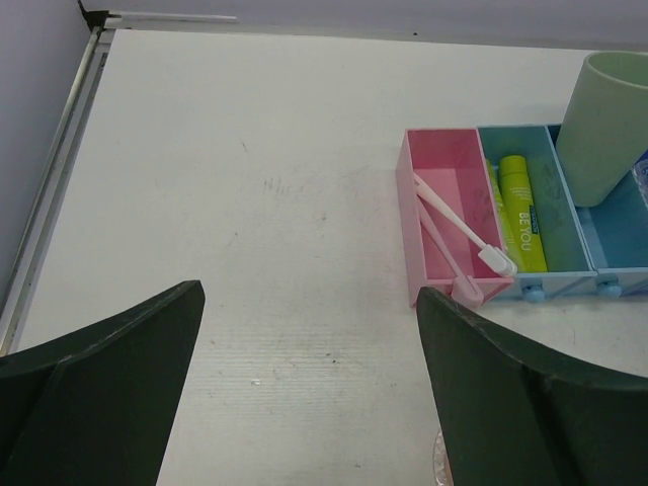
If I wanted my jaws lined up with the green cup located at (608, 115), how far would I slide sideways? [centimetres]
24.2 centimeters right
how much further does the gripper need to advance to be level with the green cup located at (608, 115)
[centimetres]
21.8 centimeters
